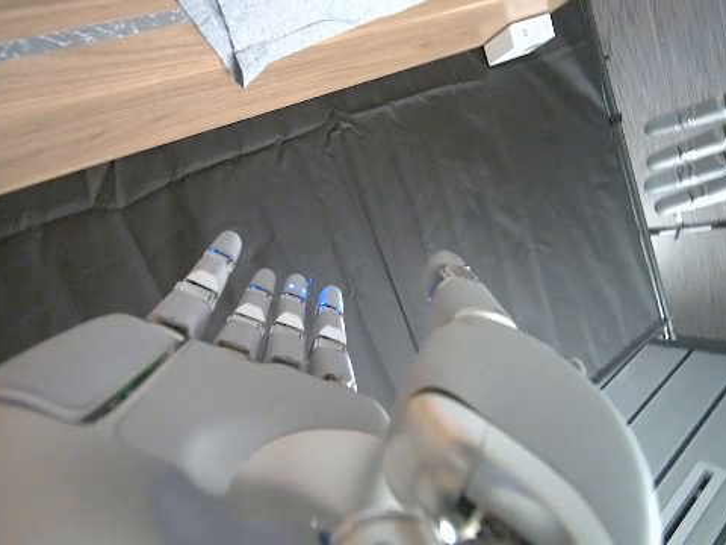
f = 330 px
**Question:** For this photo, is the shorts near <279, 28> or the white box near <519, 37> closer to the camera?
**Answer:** The shorts.

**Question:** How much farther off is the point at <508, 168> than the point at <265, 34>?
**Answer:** 20.2 inches.

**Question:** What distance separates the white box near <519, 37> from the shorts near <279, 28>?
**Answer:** 27.0 inches.

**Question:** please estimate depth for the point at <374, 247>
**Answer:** 26.2 inches.

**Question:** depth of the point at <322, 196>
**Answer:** 24.4 inches.

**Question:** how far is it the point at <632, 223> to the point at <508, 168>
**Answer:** 19.1 inches.

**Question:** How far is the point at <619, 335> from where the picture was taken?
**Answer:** 40.7 inches.

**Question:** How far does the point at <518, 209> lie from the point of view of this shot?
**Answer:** 34.0 inches.

